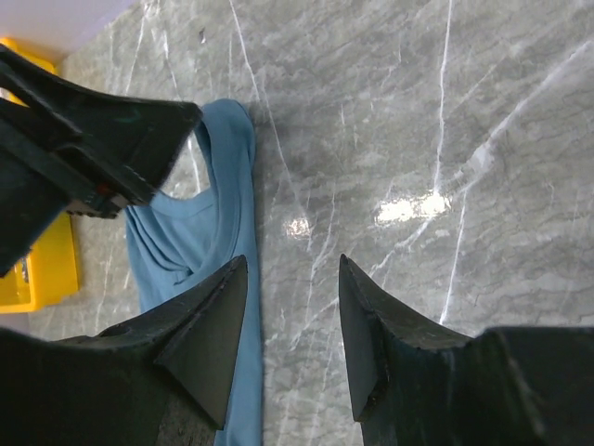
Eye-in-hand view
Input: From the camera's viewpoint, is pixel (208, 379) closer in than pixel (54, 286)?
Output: yes
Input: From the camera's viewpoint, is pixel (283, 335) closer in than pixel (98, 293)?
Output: yes
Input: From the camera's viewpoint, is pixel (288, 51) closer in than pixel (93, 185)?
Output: no
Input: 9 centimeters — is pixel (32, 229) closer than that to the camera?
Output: no
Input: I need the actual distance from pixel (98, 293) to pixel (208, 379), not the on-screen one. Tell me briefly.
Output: The distance is about 48.0 centimeters.
